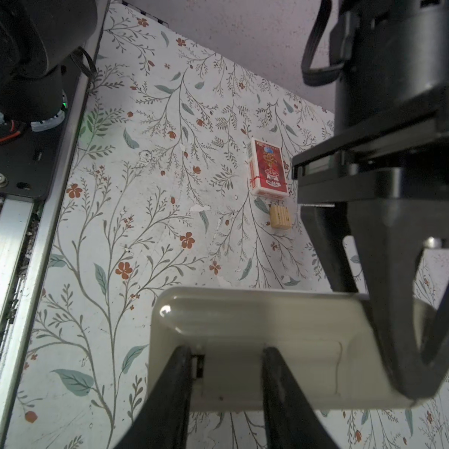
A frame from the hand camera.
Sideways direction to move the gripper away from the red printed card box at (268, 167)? left
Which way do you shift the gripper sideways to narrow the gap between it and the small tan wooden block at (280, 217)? right
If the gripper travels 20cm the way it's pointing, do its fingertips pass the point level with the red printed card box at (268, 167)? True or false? false
